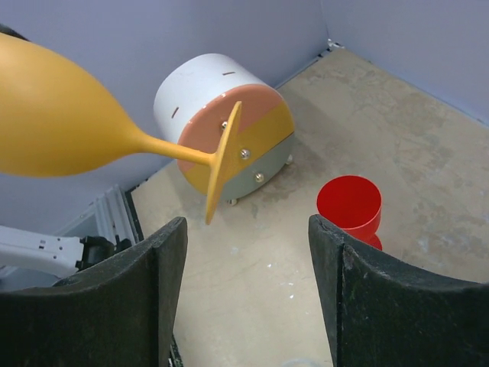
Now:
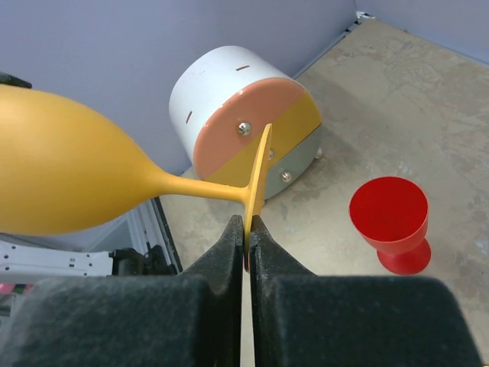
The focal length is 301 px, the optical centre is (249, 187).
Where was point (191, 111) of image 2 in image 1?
[177, 107]
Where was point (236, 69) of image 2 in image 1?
[223, 74]
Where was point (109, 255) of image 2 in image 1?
[80, 241]
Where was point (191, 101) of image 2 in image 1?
[178, 98]
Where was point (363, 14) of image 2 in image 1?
[334, 44]
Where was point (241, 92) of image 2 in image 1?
[224, 94]
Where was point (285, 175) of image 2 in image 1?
[258, 176]
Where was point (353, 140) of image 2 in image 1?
[320, 150]
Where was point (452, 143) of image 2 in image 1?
[403, 158]
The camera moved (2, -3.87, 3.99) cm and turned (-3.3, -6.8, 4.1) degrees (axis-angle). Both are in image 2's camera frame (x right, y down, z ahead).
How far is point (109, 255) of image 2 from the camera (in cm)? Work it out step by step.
Same point in image 1: (80, 241)
Lens distortion: small
Without the rotation = (80, 241) rotated by (3.3, 6.8, -4.1) degrees = (129, 231)
Parallax in y = 231 − 255 = -24 px
Pixels from centre = 231 − 187 = 44 px
Depth = (focal length × move down − pixels from centre × move ahead) / parallax = (301 × (-3.87) − 44 × 3.99) / (-24) = (-1164.87 − 175.56) / (-24) = -1340.43 / (-24) = 55.9 cm
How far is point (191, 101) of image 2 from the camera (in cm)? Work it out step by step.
Same point in image 1: (178, 98)
Lens distortion: small
Without the rotation = (178, 98) rotated by (3.3, 6.8, -4.1) degrees = (207, 85)
Parallax in x = 207 − 191 = 16 px
Pixels from centre = 207 − 249 = -42 px
Depth = (focal length × move right − pixels from centre × move ahead) / parallax = (301 × 2 − (-42) × 3.99) / 16 = (602 − (-167.58)) / 16 = 769.58 / 16 = 48.1 cm
